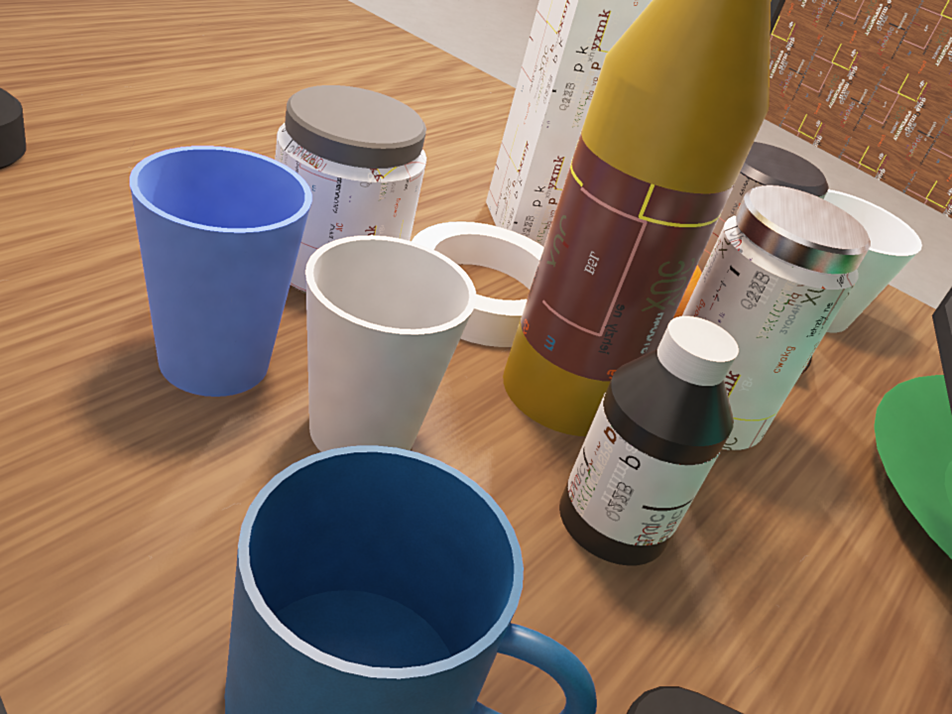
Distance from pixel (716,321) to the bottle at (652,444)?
113 millimeters.
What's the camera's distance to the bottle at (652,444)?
346 millimeters.
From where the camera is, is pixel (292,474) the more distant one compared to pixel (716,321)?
No.
